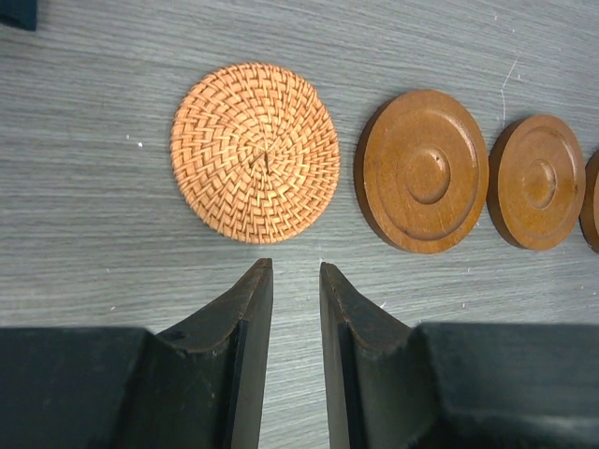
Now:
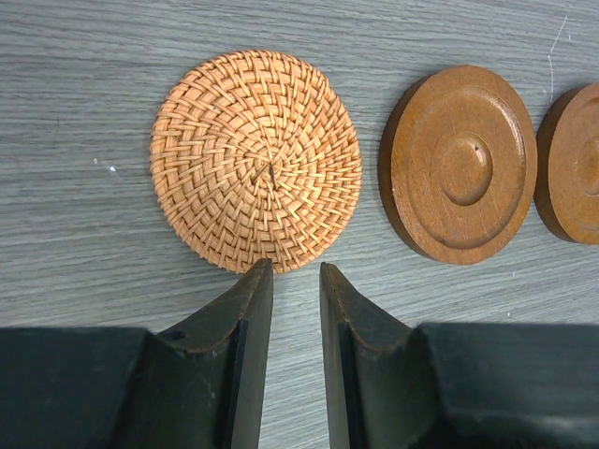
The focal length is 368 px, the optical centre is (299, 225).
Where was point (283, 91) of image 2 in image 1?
[279, 96]
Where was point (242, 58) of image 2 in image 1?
[249, 68]
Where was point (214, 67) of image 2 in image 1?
[227, 73]
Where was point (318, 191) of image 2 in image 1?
[303, 178]
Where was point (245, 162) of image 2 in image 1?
[245, 149]
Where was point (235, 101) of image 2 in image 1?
[241, 100]
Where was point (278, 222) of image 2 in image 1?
[268, 200]
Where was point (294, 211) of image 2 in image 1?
[282, 193]
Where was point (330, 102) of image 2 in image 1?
[317, 109]
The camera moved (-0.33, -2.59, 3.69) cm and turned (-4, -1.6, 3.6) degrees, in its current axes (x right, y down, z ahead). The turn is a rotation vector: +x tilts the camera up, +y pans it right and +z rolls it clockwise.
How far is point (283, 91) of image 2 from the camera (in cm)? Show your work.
In image 1: (279, 96)
Lens distortion: small
Without the rotation = (279, 96) rotated by (4, 1.6, -3.6) degrees = (280, 68)
Shift in y = 68 - 91 = -23 px
Pixels from centre = 68 - 225 = -157 px
Depth = (focal length * move down - pixels from centre * move ahead) / shift = (368 * (-2.59) - (-157) * 3.69) / (-23) = (-953.12 - (-579.33)) / (-23) = -373.79 / (-23) = 16.3 cm
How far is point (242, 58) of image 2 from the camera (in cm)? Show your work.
In image 1: (249, 68)
Lens distortion: small
Without the rotation = (249, 68) rotated by (4, 1.6, -3.6) degrees = (247, 41)
Shift in y = 41 - 58 = -17 px
Pixels from centre = 41 - 225 = -184 px
Depth = (focal length * move down - pixels from centre * move ahead) / shift = (368 * (-2.59) - (-184) * 3.69) / (-17) = (-953.12 - (-678.96)) / (-17) = -274.16 / (-17) = 16.1 cm
